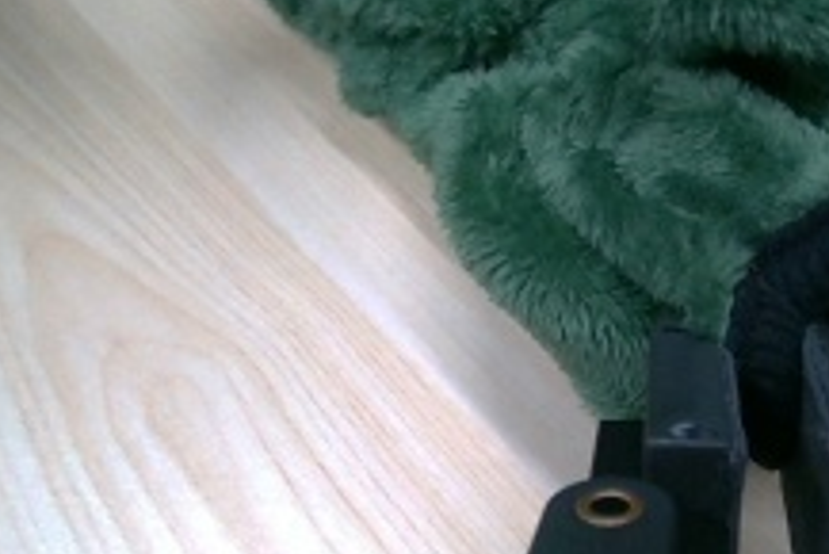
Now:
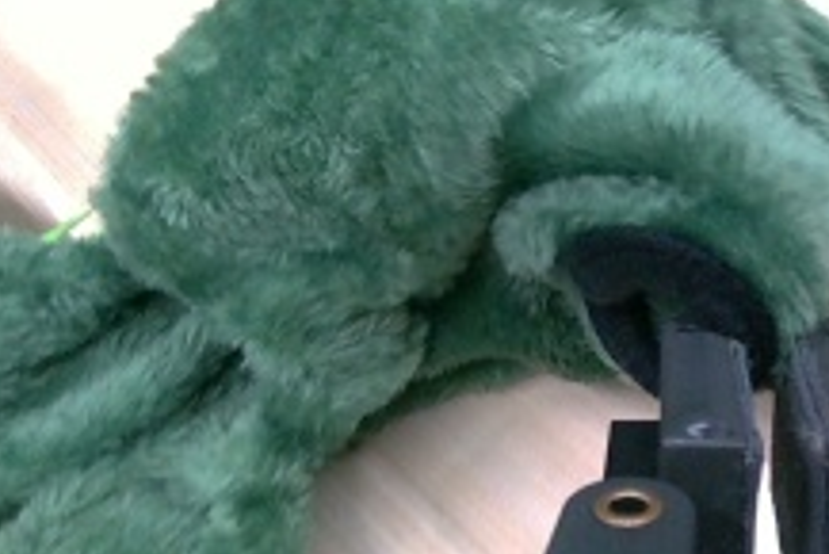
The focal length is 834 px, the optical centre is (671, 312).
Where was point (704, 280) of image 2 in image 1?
moved
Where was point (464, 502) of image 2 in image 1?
hidden
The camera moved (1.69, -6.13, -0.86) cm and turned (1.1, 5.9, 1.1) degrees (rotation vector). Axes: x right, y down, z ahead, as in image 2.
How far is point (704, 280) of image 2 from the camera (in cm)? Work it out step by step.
Match in image 1: it moved, so can't triangulate
Depth ≈ 9.8 cm
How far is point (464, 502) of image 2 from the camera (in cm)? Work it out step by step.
Match in image 1: hidden, so can't triangulate
Depth ≈ 16.9 cm
